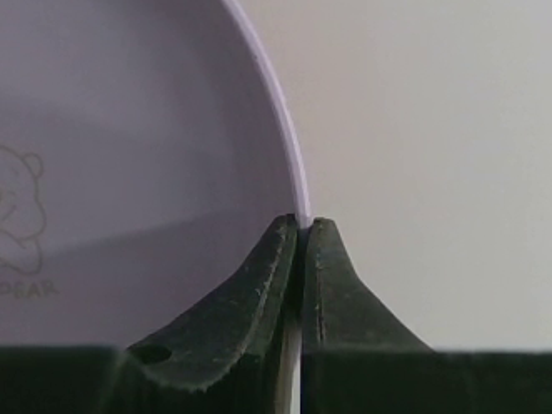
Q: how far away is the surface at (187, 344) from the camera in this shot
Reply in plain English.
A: 3.2 in or so.
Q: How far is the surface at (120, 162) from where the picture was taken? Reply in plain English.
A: About 7.0 in.
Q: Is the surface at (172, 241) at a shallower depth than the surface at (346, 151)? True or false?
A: True.
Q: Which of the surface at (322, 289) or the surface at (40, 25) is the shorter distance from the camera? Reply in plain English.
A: Should be the surface at (322, 289).
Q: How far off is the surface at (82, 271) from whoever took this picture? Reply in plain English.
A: Looks like 7.4 in.
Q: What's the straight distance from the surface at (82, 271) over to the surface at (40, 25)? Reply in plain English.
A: It comes to 2.6 in.
